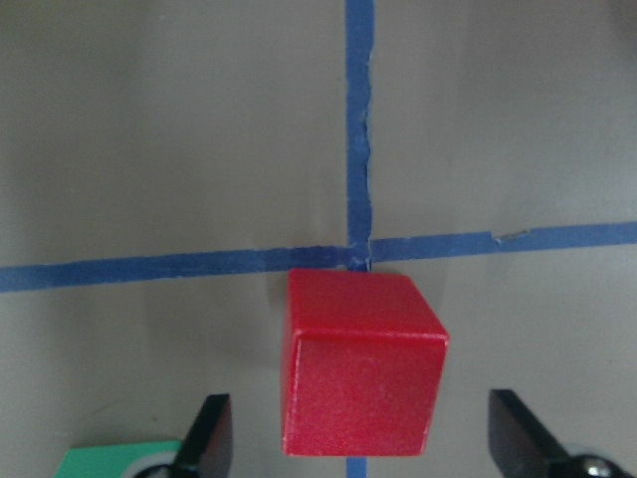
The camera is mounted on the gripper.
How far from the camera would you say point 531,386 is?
Around 216 mm.
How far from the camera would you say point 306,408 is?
Around 147 mm.
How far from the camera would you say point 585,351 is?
Around 212 mm.
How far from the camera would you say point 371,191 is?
Around 176 mm.
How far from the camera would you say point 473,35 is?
Around 161 mm.
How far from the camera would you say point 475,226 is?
Around 186 mm.
